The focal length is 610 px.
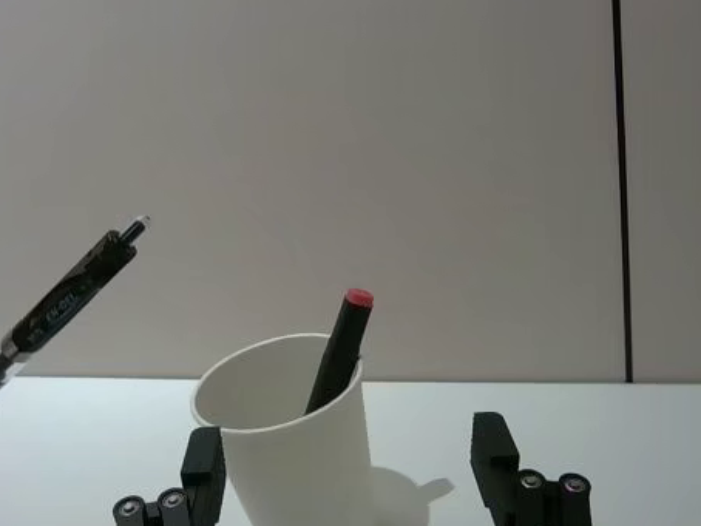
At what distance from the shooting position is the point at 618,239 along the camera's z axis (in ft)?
1.245

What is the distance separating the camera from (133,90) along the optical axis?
432 mm

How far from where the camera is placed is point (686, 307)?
385 mm

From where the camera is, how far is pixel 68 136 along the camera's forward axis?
0.466 m

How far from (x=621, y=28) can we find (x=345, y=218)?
204 millimetres

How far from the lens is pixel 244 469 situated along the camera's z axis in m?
0.276

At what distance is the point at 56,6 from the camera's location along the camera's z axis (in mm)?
420

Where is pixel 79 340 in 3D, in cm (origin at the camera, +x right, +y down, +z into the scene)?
(-25.4, 7.2, 56.1)

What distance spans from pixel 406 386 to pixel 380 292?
0.080 meters

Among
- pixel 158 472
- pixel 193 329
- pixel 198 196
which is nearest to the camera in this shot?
pixel 158 472

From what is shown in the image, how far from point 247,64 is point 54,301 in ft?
0.847

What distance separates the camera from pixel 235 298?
0.489m

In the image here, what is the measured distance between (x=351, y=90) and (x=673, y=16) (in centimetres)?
18.2

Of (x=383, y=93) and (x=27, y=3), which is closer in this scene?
(x=383, y=93)

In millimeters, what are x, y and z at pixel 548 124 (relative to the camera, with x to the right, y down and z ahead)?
(117, -82, 362)

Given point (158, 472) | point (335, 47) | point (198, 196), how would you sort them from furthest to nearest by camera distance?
point (198, 196)
point (158, 472)
point (335, 47)

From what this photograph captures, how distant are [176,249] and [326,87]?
18.5 centimetres

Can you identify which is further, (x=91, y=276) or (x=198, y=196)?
(x=198, y=196)

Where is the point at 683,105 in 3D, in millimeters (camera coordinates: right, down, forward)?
(182, -86, 336)

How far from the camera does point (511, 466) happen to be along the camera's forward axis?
154 millimetres

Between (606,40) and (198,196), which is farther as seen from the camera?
(198,196)

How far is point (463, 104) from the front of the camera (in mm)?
371

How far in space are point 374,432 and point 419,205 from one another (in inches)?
6.36
